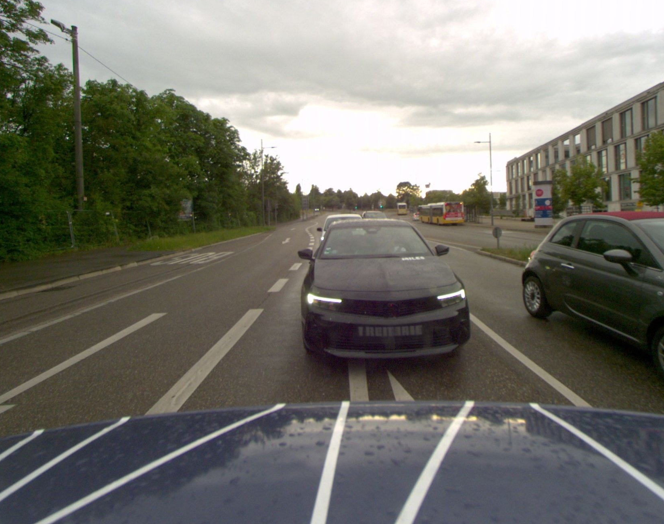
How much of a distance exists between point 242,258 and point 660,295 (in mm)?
14383

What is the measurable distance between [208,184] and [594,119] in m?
54.3

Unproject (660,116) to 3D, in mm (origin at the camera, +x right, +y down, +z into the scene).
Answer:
(35925, -15865, 36956)

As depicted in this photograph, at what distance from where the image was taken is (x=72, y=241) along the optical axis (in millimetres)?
18042

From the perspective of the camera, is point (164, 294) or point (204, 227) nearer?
point (164, 294)

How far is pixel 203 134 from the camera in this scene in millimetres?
36193

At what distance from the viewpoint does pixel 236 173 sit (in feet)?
144

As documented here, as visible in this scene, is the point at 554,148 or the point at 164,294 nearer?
the point at 164,294

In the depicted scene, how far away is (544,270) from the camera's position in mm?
4861

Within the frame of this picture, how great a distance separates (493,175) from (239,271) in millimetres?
35898

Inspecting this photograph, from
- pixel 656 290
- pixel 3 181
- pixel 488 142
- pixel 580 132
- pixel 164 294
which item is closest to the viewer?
pixel 656 290

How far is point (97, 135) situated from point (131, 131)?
2.38m

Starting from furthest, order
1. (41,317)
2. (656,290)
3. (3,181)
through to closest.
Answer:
(3,181) > (41,317) > (656,290)

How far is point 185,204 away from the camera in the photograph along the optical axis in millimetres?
31807

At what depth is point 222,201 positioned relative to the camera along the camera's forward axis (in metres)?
38.7

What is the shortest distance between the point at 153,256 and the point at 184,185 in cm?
1242

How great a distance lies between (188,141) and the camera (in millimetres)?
32818

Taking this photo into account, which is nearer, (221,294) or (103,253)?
(221,294)

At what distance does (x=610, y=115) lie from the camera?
45768 mm

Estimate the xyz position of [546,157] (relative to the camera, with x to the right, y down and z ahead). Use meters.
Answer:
(42.20, -20.70, 68.54)

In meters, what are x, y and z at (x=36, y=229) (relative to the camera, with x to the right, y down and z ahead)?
(-12.33, -1.46, 15.84)

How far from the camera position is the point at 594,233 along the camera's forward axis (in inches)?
162

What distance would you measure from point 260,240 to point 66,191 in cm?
1121
